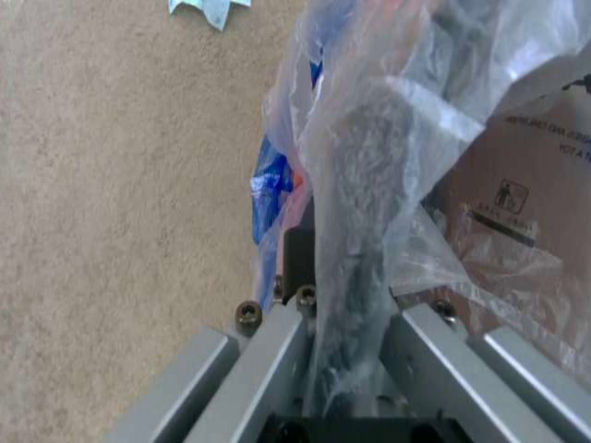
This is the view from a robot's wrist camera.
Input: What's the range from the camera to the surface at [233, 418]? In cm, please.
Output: I'd estimate 6.2 cm.
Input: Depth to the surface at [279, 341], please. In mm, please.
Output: The camera is 81 mm from the surface at [279, 341].
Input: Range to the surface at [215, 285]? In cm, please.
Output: The camera is 39.3 cm from the surface at [215, 285].
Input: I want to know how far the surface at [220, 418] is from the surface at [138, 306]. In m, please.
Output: roughly 0.377 m
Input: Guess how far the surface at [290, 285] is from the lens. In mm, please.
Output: Looks like 117 mm.
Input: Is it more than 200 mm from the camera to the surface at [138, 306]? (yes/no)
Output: yes
